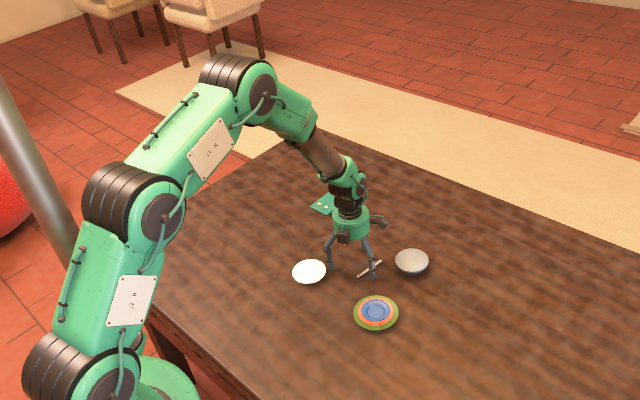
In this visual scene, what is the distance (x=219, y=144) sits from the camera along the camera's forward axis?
88.8 cm

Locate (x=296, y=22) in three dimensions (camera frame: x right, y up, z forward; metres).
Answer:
(-0.236, 1.780, 5.427)

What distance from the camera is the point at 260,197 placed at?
1.91 m

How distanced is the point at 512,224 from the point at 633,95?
8.449 ft

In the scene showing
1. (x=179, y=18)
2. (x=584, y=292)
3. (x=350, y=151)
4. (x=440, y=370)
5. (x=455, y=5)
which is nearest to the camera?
(x=440, y=370)

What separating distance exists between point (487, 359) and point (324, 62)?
143.82 inches

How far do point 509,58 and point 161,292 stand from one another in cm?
357.3

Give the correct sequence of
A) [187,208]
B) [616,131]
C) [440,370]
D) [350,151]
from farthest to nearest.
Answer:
[616,131], [350,151], [187,208], [440,370]

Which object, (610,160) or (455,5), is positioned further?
(455,5)

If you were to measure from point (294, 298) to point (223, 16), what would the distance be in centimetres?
320.0

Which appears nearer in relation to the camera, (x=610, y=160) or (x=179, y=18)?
(x=610, y=160)

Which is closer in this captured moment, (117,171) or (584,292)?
(117,171)

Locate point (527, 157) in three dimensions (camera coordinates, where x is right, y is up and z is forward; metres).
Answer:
(1.209, 0.248, 3.153)

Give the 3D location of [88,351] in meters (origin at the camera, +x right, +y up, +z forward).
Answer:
(-0.333, -0.218, 0.779)

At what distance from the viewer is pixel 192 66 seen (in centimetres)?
478.6

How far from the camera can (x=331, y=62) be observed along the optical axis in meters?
4.57

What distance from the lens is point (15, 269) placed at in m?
2.91

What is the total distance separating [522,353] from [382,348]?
0.33 metres

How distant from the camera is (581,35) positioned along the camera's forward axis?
443.0 centimetres

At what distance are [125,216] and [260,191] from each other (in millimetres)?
1174

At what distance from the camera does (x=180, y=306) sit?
1541 millimetres

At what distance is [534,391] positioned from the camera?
1.22 m

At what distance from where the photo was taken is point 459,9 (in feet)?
17.07
